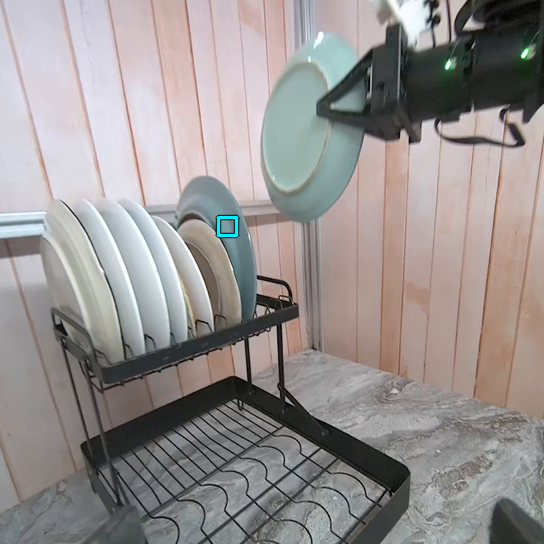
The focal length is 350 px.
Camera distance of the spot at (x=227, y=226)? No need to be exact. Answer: 44 cm
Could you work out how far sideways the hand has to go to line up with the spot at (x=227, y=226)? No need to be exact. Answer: left 11 cm
